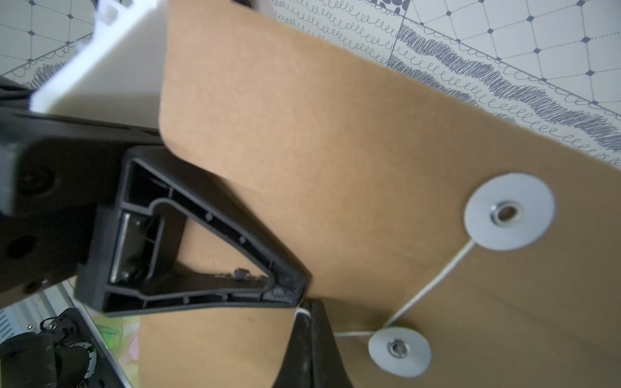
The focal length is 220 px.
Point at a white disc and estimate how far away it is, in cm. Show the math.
Location: (509, 214)
Edge pixels: (500, 175), (518, 247)
Span in pixels = sqrt((518 - 500)**2 + (247 - 175)**2) = 74 px
Physical span ~ 2.3 cm
Distance = focal length * physical span / span in pixels = 220 * 2.3 / 74 = 6.8 cm
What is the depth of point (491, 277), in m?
0.076
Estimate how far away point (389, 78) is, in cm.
6.3
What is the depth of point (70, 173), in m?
0.061
